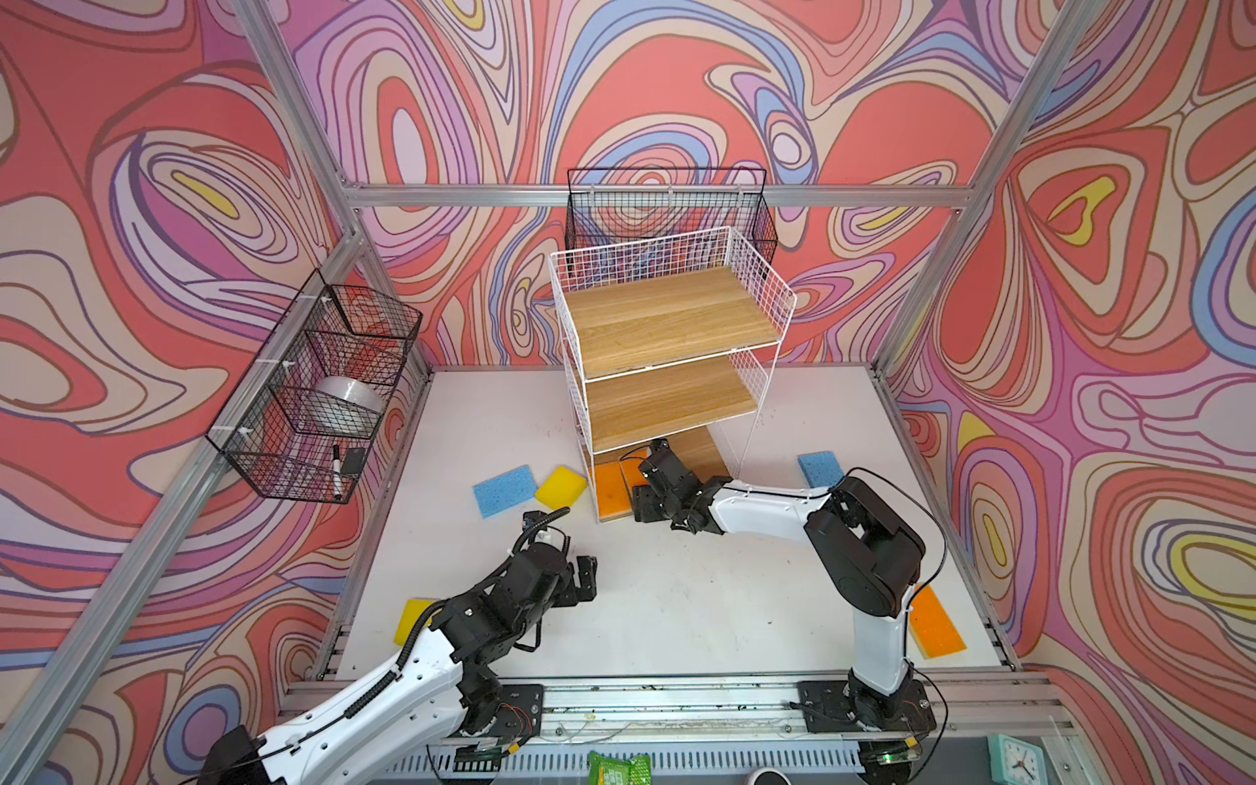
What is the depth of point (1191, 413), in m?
0.574
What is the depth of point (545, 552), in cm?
63.3
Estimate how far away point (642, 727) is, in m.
0.734
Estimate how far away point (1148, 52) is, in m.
0.634
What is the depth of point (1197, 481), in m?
0.568
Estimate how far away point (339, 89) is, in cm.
79.8
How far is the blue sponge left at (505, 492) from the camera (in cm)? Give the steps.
Endpoints: (478, 503), (532, 480)
Actual size ~ 11.6 cm
Size in the image = sqrt((532 - 478)**2 + (503 - 480)**2) = 59 px
Focal length ~ 480 px
Distance from the camera = focal length * actual size / size in the image = 480 * 11.6 / 59 = 94.4 cm
